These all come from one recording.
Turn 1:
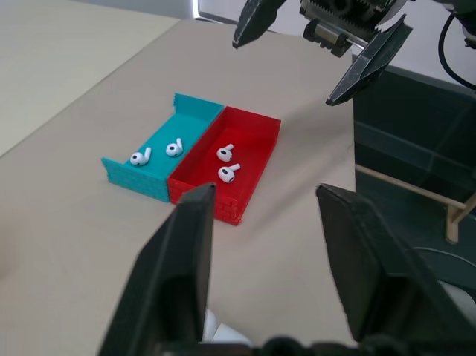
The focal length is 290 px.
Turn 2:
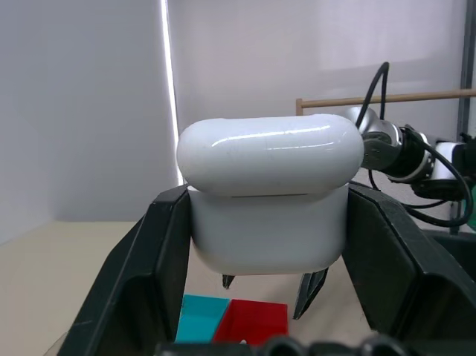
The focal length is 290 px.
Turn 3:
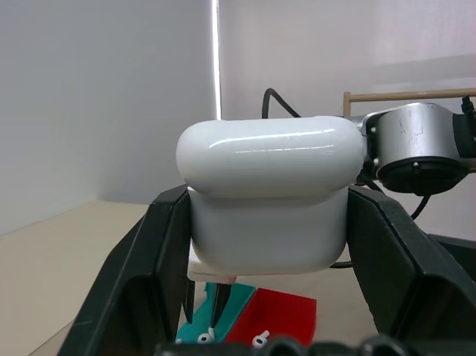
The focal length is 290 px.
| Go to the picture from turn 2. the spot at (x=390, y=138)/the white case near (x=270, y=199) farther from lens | spot at (x=390, y=138) |
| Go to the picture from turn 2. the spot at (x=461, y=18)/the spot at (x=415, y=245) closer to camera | spot at (x=415, y=245) |
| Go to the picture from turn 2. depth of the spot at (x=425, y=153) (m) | 0.333 |
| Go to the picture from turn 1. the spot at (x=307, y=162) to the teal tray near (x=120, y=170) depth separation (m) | 0.059 |
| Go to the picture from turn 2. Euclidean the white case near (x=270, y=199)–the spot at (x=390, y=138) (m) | 0.292 |
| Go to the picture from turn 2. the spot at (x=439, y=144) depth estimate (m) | 0.348 |
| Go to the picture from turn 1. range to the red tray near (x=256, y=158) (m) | 0.336 |
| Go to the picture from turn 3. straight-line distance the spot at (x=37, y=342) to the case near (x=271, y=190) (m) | 0.350 |
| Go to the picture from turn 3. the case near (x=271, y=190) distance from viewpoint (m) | 0.080 |
